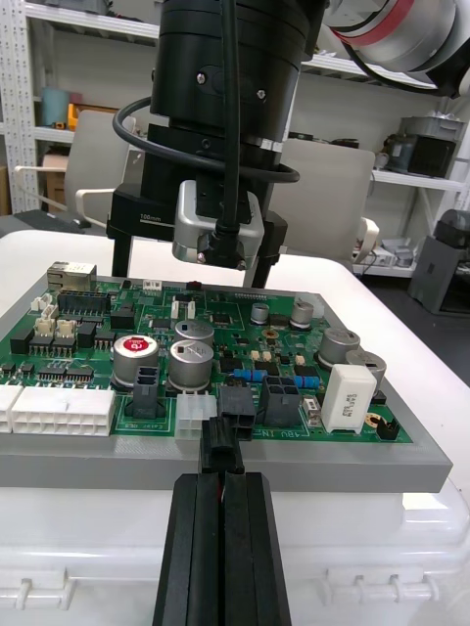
Question: I'd like the distance from the camera to the black connector at (238, 401).
Answer: 14.1 centimetres

Question: How far off is the harness plug at (220, 452) from whoever took this picture?
Answer: 11.5 centimetres

Question: Depth reading at the spot at (136, 409)?
Answer: 14.2 centimetres

Question: Distance of the spot at (65, 547) from camera < 34 centimetres?
Answer: yes

Question: Where along the depth axis is the spot at (431, 298), counting from the camera?
Answer: 243.7 centimetres

Question: Depth reading at the spot at (423, 129)?
Answer: 251.1 centimetres

